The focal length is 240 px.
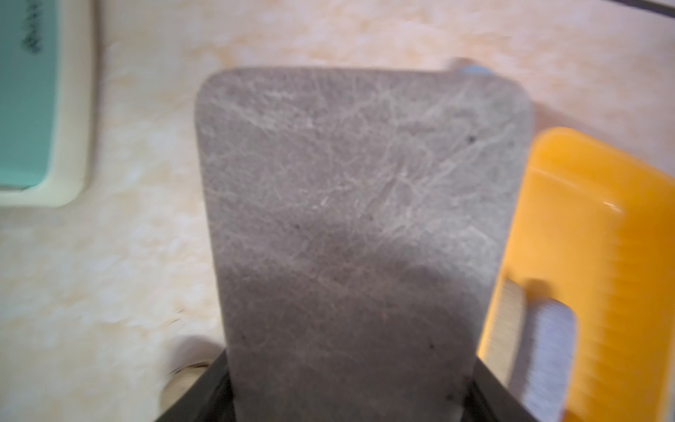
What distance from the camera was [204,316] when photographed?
259 mm

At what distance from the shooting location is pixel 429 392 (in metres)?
0.067

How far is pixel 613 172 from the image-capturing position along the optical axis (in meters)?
0.309

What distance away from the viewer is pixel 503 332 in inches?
10.86

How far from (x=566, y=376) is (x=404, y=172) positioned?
0.406m

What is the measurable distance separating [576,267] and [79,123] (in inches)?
24.42

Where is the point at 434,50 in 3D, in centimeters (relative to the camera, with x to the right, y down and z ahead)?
(12.8, -19.4, 31.7)

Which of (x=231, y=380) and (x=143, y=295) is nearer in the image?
(x=231, y=380)

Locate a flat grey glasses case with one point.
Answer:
(347, 205)

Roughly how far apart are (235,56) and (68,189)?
20.7 cm

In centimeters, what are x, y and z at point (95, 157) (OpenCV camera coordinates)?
(-25.8, -4.7, 24.8)

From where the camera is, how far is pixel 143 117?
257 millimetres

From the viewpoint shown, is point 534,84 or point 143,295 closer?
point 143,295

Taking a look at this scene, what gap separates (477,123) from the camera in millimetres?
50

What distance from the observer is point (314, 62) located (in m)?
0.290

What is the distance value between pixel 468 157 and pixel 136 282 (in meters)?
0.326

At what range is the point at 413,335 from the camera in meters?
0.063

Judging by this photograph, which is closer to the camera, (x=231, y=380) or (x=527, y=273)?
(x=231, y=380)
